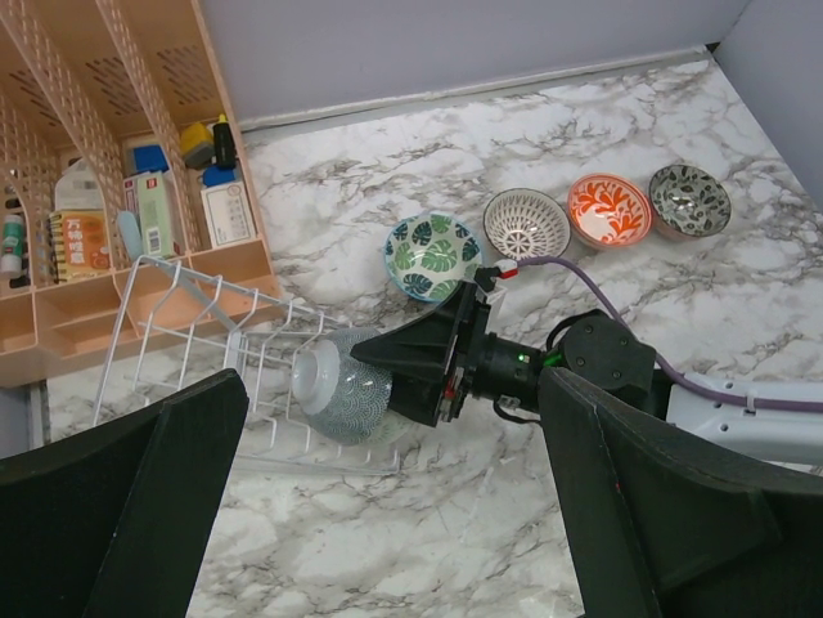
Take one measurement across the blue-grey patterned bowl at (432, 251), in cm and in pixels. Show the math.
Actual size ≈ 11.2 cm
Opposite edges: (396, 282), (463, 225)
Apparent size = √((463 - 396)² + (282 - 225)²) = 88 px
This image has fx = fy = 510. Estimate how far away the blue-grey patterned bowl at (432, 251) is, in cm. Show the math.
Distance = focal length · actual size / apparent size = 510 · 11.2 / 88 = 64.9 cm
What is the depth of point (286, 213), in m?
0.69
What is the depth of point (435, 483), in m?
0.57
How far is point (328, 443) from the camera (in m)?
0.58
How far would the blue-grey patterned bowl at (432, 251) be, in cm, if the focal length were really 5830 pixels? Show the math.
Distance = focal length · actual size / apparent size = 5830 · 11.2 / 88 = 742.0 cm
